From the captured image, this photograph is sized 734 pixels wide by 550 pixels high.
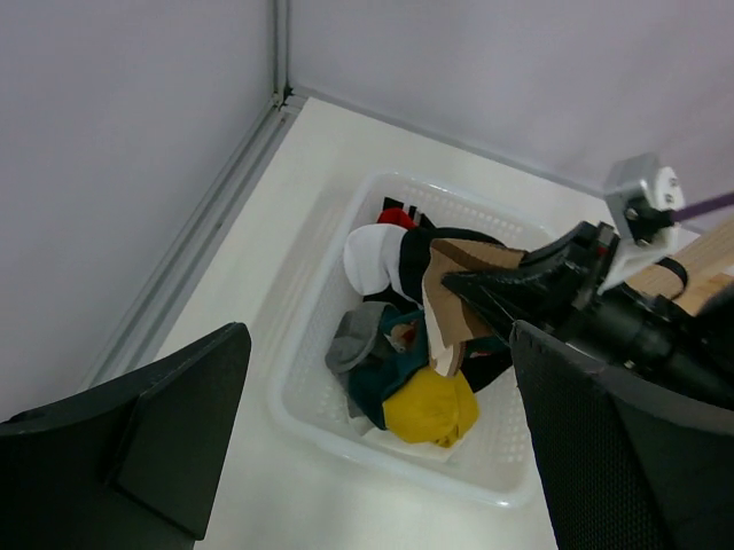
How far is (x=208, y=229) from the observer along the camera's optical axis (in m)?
0.63

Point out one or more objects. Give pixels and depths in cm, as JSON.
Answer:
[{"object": "brown striped sock", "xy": [453, 311], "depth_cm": 37.7}, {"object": "yellow sock", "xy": [430, 406], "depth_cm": 45.5}]

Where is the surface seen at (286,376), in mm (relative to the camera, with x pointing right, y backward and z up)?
(-81, -417, -94)

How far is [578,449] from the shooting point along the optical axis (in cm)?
9.7

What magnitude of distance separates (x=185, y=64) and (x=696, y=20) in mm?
619

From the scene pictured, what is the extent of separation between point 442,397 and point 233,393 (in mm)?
354

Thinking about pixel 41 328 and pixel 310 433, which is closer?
pixel 310 433

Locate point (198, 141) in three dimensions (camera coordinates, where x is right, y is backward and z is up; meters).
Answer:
(-0.234, -0.600, 0.181)

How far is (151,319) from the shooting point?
1.834ft

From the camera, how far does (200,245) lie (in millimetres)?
617

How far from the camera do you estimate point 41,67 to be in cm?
33.5

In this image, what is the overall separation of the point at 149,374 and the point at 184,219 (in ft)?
1.92

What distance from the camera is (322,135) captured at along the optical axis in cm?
72.5

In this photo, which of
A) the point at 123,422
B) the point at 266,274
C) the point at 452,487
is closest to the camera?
the point at 123,422

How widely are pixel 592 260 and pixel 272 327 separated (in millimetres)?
379

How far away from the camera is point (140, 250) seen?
553 mm

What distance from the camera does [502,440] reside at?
18.49 inches

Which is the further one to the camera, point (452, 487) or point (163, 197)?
point (163, 197)
